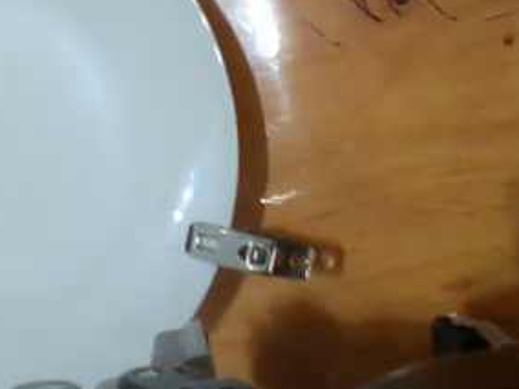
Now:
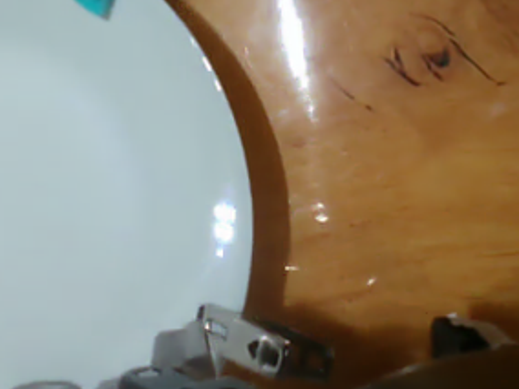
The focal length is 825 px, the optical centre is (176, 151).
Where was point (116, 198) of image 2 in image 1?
[105, 133]
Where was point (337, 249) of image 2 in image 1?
[311, 173]
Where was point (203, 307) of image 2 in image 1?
[192, 224]
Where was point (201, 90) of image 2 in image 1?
[187, 24]
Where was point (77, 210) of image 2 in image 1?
[69, 146]
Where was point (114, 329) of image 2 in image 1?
[106, 254]
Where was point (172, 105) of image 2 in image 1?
[159, 40]
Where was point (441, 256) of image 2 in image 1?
[403, 175]
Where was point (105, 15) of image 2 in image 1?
out of view
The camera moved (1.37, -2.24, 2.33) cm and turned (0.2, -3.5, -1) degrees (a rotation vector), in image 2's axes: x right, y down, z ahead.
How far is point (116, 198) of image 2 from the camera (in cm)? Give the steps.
Same point in image 1: (105, 133)
Lens distortion: small
With the camera's turn undone = (105, 133) rotated by (-0.2, 3.5, 1) degrees = (156, 135)
Parallax in y = 135 − 198 = -63 px
Pixels from centre = 135 − 151 = -16 px
Depth = (focal length × move down − pixels from centre × move ahead) / parallax = (825 × (-2.24) − (-16) × 2.33) / (-63) = (-1848 − (-37.28)) / (-63) = -1810.72 / (-63) = 28.7 cm
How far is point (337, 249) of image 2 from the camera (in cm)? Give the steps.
Same point in image 1: (311, 173)
Lens distortion: small
With the camera's turn undone = (311, 173) rotated by (-0.2, 3.5, 1) degrees = (363, 179)
Parallax in y = 179 − 249 = -70 px
Pixels from centre = 179 − 151 = 28 px
Depth = (focal length × move down − pixels from centre × move ahead) / parallax = (825 × (-2.24) − 28 × 2.33) / (-70) = (-1848 − 65.24) / (-70) = -1913.24 / (-70) = 27.3 cm
